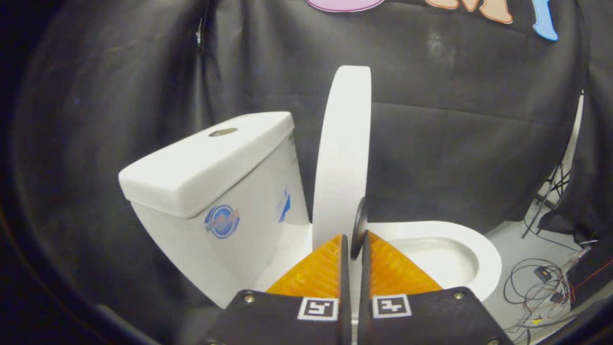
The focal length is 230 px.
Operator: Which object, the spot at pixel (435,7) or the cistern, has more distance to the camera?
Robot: The spot at pixel (435,7).
